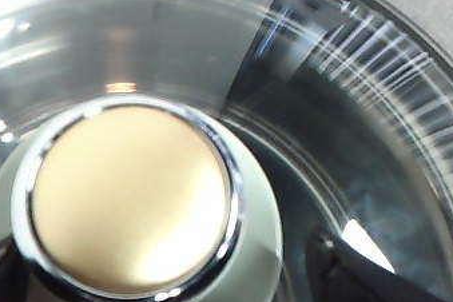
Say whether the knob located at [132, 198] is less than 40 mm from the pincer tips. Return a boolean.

True

